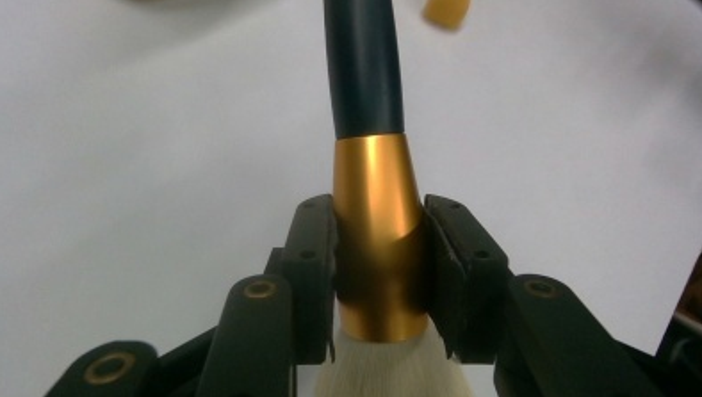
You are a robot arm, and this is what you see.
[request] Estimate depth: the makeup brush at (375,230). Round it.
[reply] About 8 cm
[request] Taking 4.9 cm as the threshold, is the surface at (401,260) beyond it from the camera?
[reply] Yes
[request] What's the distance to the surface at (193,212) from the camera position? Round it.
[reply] About 17 cm
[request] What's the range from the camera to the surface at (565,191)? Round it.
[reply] About 25 cm
